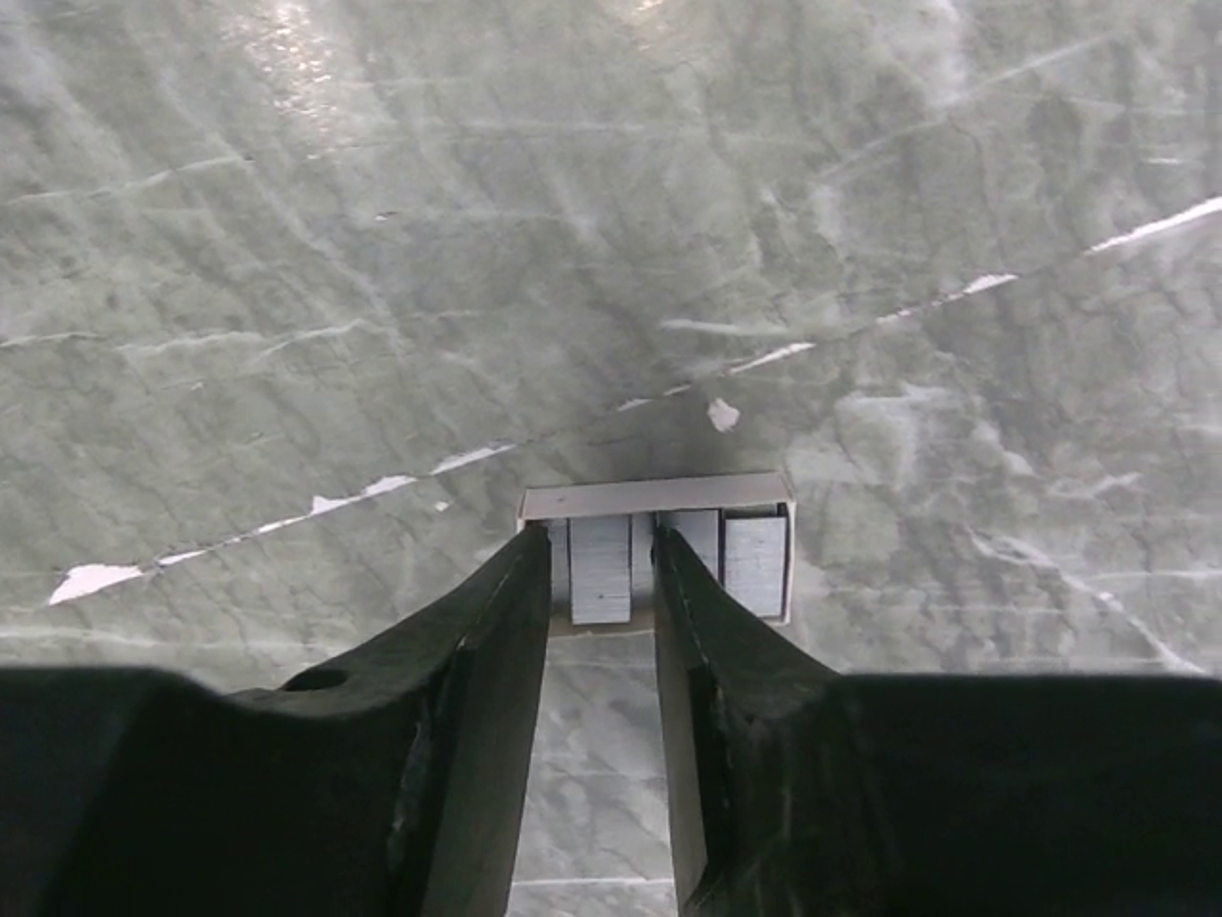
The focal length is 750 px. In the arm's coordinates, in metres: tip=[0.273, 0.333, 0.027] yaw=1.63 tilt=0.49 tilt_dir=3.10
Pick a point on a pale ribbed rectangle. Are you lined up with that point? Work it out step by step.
Pale ribbed rectangle: at (600, 539)
Going straight down, the gripper lands at: (597, 547)
Error right in the picture ≈ 0.001 m
Error up in the picture ≈ 0.002 m
Picture right, in the arm's axes = (cos(yaw), sin(yaw)) = (cos(1.63), sin(1.63)) = (-0.059, 0.998)
Picture up, in the arm's axes = (-sin(yaw), cos(yaw)) = (-0.998, -0.059)
Move = error right * picture right + error up * picture up = 0.001 * (-0.059, 0.998) + 0.002 * (-0.998, -0.059) = (-0.002, 0.001) m
Target = tip + move = (0.273, 0.333) + (-0.002, 0.001) = (0.271, 0.334) m
Distance to move = sqrt((-0.002)^2 + 0.001^2) = 0.002 m
Lined up (within 0.02 m)? 0.002 < 0.02, so yes
